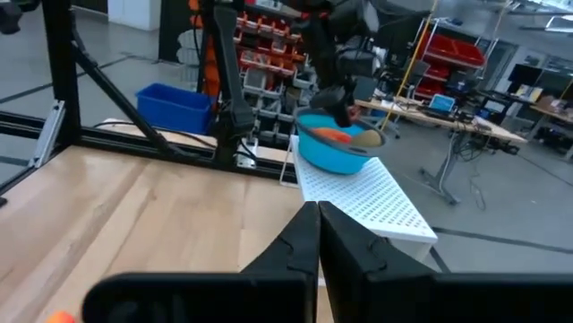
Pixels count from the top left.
Point (432, 199) or point (308, 263), which one's closer? Point (308, 263).
Which one is closer to the lens, point (246, 199) or point (182, 91), in this image? Point (246, 199).
How far from the camera would you say point (271, 166) is? 31.0 inches.
Of point (132, 187) and point (294, 59), is the latter farther from the camera? Yes.
Distance, point (308, 263) to point (182, 91)? 100.3 inches.
